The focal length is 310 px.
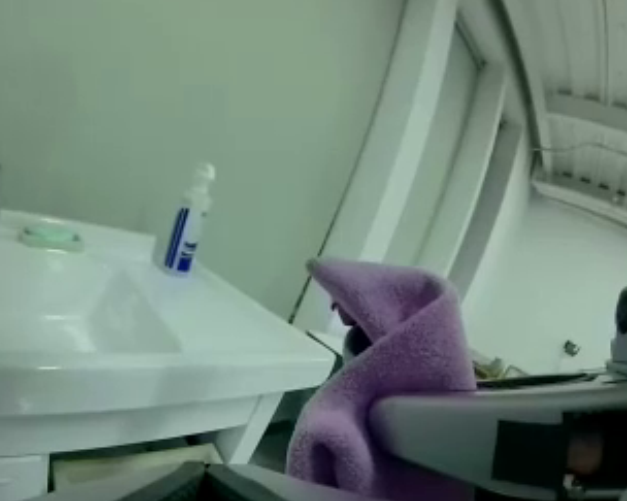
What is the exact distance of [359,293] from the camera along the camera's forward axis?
0.523 feet

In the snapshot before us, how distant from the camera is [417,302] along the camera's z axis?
15.9 cm

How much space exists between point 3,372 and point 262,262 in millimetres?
1131

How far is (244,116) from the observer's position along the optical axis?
3.266 ft

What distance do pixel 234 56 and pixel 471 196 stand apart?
1.83 meters

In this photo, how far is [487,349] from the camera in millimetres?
3622

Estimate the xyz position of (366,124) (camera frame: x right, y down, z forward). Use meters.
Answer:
(0.252, -0.565, 1.465)

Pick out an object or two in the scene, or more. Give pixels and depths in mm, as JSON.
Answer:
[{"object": "drawer", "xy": [128, 460], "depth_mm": 305}, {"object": "cloth", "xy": [384, 384], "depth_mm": 132}]

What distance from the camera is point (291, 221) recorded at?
4.276 ft

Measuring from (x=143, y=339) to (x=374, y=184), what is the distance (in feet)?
4.09

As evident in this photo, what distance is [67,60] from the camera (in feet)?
1.84

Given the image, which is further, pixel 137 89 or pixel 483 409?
pixel 137 89

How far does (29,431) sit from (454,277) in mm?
3148

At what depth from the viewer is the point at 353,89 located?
134.4 centimetres

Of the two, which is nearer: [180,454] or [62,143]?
[180,454]

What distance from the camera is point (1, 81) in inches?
17.89

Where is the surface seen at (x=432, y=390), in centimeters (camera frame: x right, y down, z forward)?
(5.4, 5.8, 13.2)

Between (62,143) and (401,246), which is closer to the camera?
(62,143)
